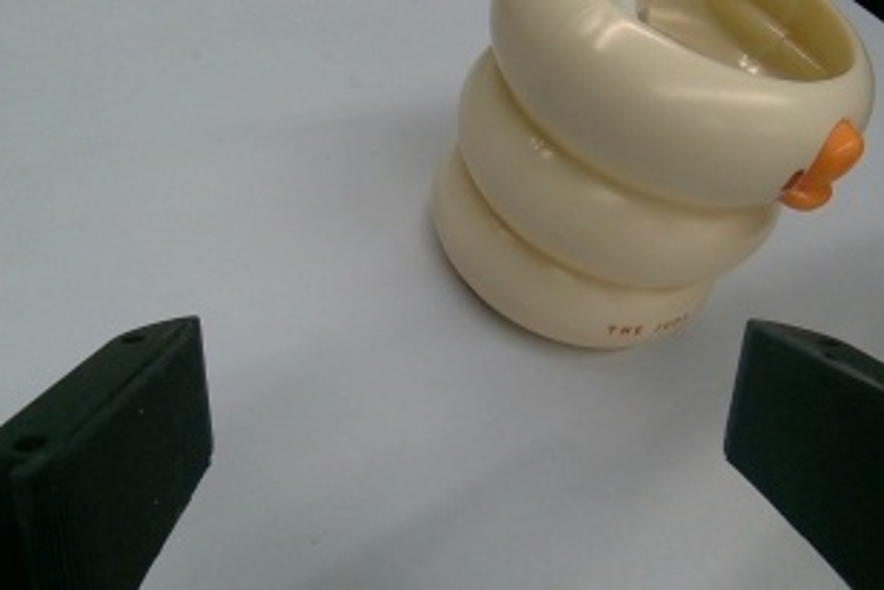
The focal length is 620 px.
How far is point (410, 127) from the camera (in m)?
0.25
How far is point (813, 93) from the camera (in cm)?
13.9
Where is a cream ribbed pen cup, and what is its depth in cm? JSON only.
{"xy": [662, 115], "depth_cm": 13.6}
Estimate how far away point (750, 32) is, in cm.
19.2
